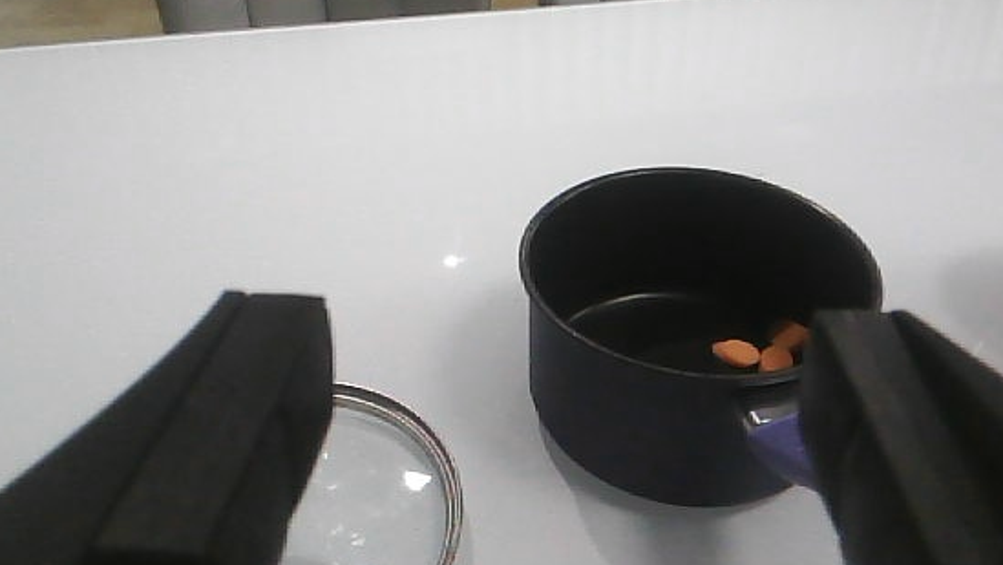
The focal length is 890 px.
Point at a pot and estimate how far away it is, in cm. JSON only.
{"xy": [649, 264], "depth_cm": 51.6}
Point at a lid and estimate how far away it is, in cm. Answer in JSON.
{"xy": [373, 534], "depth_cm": 39.2}
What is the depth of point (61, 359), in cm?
48.1
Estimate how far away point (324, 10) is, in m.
1.359
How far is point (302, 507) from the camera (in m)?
0.402
